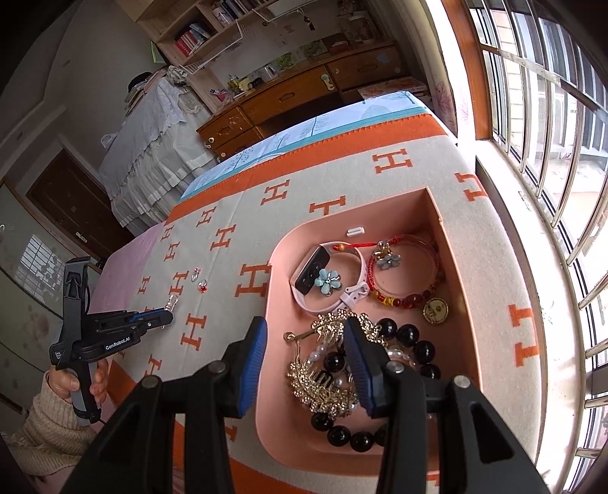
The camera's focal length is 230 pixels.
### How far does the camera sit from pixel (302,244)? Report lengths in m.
Estimated at 0.198 meters.

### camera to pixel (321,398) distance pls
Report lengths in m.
0.131 meters.

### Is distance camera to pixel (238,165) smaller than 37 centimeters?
Nope

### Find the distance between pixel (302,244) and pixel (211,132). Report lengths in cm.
About 131.0 centimeters apart.

